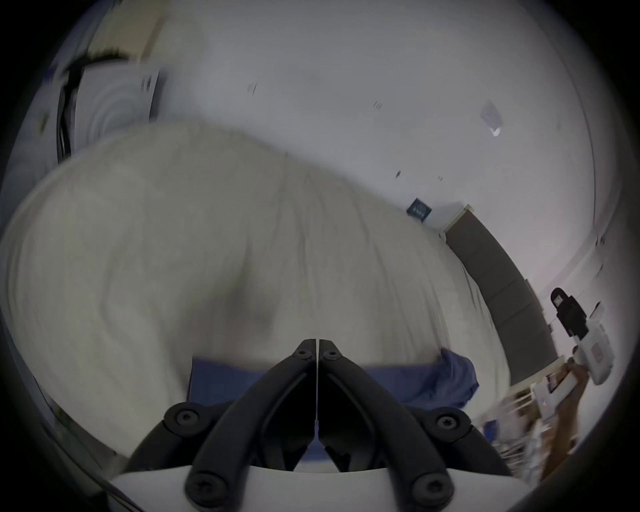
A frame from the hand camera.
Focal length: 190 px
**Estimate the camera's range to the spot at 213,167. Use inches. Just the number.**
18.1

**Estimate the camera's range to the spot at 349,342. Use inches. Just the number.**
12.1

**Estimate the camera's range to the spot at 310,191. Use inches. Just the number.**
24.6

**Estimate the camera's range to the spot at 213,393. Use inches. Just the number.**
6.4

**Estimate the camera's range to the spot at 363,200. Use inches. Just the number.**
32.6

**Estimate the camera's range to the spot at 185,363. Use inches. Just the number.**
6.7

